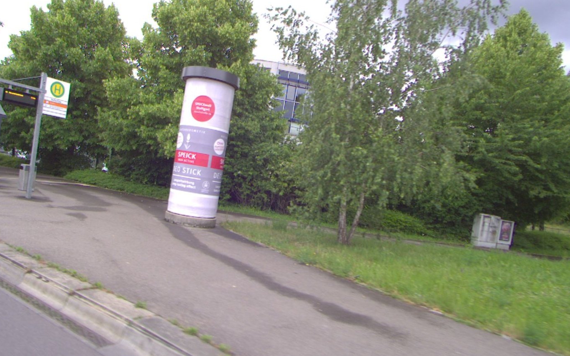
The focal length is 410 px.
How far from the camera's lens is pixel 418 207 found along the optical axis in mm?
20593

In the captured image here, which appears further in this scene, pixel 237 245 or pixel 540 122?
pixel 540 122

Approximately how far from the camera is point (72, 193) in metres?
14.4

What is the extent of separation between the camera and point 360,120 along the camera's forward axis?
31.8 feet

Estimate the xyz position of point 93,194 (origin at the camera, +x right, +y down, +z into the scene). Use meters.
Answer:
(-7.67, 0.62, 15.73)

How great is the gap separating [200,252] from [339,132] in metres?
4.79

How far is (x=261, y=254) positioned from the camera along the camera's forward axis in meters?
8.35

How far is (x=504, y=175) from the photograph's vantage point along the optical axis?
1902 centimetres

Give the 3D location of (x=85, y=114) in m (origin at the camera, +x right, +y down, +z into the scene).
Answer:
(-12.12, -3.73, 24.03)

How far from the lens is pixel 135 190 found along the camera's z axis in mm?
20293

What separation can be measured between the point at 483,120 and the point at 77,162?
23.0m

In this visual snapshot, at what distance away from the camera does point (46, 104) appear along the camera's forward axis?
11.0 meters

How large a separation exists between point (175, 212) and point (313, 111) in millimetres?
4975

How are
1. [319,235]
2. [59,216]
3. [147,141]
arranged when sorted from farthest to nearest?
[147,141] > [319,235] > [59,216]

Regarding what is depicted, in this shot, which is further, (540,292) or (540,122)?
(540,122)

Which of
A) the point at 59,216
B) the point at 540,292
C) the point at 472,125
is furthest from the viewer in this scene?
the point at 472,125

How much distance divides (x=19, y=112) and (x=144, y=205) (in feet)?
43.5

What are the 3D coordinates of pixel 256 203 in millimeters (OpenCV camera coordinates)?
(-1458, 1244, 20334)

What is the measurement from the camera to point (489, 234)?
2051cm

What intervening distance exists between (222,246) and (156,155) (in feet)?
43.5

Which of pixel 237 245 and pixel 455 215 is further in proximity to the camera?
pixel 455 215

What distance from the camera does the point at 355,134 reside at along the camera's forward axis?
1031 centimetres

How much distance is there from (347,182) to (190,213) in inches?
165
